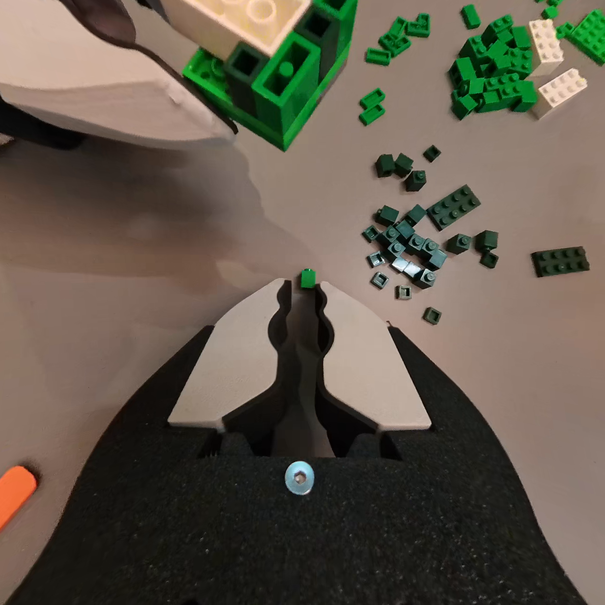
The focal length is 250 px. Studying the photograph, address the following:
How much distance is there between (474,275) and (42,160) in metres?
0.264

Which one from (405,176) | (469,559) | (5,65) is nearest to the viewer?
(469,559)

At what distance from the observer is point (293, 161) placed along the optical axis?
158 millimetres

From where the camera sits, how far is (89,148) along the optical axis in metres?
0.149

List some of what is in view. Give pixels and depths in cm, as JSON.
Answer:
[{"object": "tiny bright green brick", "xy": [307, 279], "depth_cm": 14.0}, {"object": "model", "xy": [285, 82], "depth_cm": 5.8}, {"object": "grey table", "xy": [131, 229], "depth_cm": 14.5}]

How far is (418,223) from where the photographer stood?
0.516ft

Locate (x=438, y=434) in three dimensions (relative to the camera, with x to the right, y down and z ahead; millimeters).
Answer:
(33, 32, 61)

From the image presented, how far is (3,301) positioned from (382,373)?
7.58 inches

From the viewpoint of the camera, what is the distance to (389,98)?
16.8 centimetres

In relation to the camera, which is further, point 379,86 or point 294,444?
point 379,86

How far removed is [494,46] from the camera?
16.9 centimetres

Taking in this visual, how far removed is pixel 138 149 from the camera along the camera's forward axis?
152 mm

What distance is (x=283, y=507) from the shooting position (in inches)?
1.79

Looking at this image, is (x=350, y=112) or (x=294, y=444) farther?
(x=350, y=112)

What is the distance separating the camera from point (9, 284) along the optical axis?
0.445ft

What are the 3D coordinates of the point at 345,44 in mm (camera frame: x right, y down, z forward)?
(11, -67, 65)

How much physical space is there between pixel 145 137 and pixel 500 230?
0.629 feet

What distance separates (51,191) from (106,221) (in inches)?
1.39
